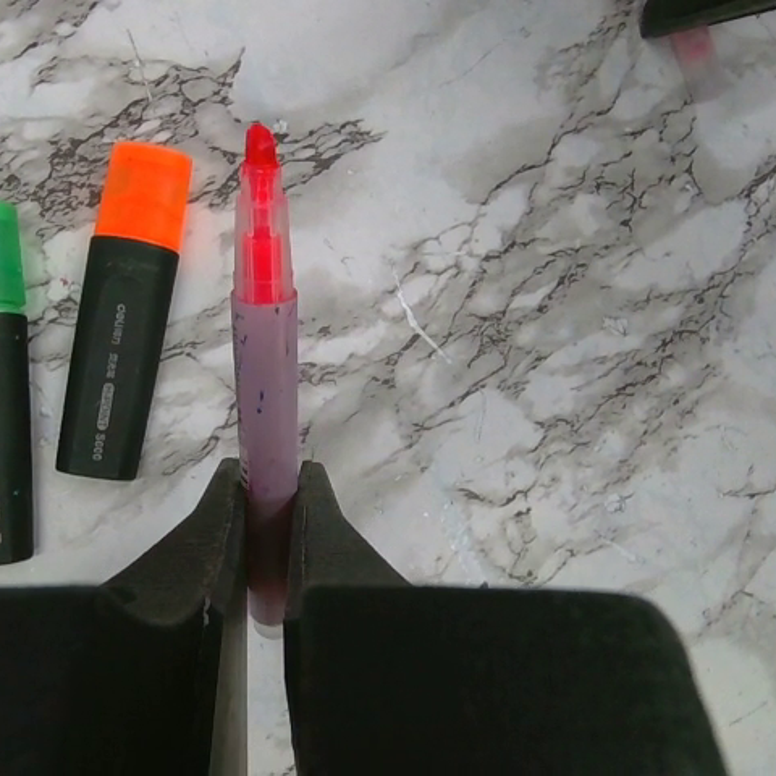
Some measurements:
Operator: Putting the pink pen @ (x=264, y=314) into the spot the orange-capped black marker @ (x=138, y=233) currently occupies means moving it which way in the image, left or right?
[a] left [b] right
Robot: a
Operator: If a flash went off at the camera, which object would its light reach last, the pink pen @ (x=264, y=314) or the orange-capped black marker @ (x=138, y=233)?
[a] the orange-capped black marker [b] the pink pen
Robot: a
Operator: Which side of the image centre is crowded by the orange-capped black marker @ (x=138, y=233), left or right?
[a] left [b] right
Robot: a
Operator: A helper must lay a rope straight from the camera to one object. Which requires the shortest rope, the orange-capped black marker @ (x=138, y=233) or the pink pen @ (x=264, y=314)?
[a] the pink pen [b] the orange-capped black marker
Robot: a
